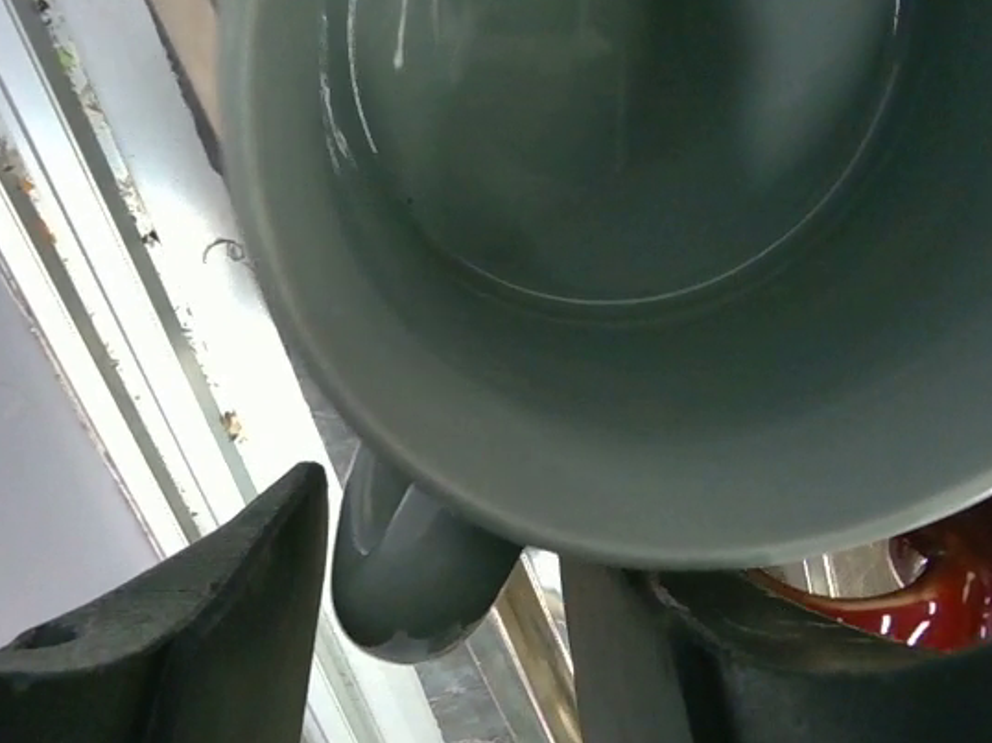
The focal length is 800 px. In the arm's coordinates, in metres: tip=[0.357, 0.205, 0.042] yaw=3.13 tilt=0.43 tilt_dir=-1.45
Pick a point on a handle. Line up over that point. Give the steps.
Handle: at (423, 568)
Where the gripper would land: (438, 476)
Error right in the image ≈ 0.002 m
Error up in the image ≈ 0.016 m (as if seen from straight overhead; perspective puts the point's pixel below the landing spot)
Image right, in the arm's axes = (cos(yaw), sin(yaw)) = (cos(3.13), sin(3.13)) = (-1.000, 0.012)
Image up, in the arm's axes = (-sin(yaw), cos(yaw)) = (-0.012, -1.000)
Move = error right × image right + error up × image up = 0.002 × (-1.000, 0.012) + 0.016 × (-0.012, -1.000) = (-0.002, -0.016) m
Goal = tip + move = (0.357, 0.205) + (-0.002, -0.016) = (0.355, 0.189) m
Length of the move = √((-0.002)² + (-0.016)²) = 0.016 m
Lined up to begin with (within 0.02 m)? 0.016 < 0.02, so yes
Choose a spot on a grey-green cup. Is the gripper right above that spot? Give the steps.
Grey-green cup: at (727, 209)
Where the gripper would land: (438, 476)
Error right in the image ≈ 0.041 m
Error up in the image ≈ 0.054 m
Image right, in the arm's axes = (cos(yaw), sin(yaw)) = (cos(3.13), sin(3.13)) = (-1.000, 0.012)
Image up, in the arm's axes = (-sin(yaw), cos(yaw)) = (-0.012, -1.000)
Move = error right × image right + error up × image up = 0.041 × (-1.000, 0.012) + 0.054 × (-0.012, -1.000) = (-0.042, -0.054) m
Goal = tip + move = (0.357, 0.205) + (-0.042, -0.054) = (0.315, 0.151) m
Length of the move = √((-0.042)² + (-0.054)²) = 0.068 m
Lined up (within 0.02 m)? 0.068 ≥ 0.02, so no
